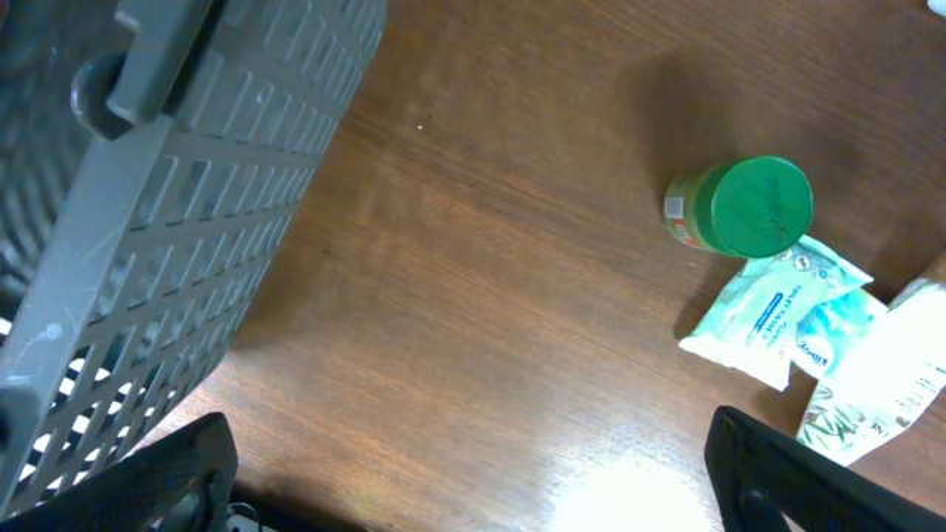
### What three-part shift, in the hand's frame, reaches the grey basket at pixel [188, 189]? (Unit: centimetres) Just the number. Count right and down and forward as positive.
[-10.5, -2.1, 9.9]

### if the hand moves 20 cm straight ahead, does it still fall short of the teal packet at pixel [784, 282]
Yes

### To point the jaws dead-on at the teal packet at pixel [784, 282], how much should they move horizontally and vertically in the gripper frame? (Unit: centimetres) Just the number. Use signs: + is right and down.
[22.6, 9.1]

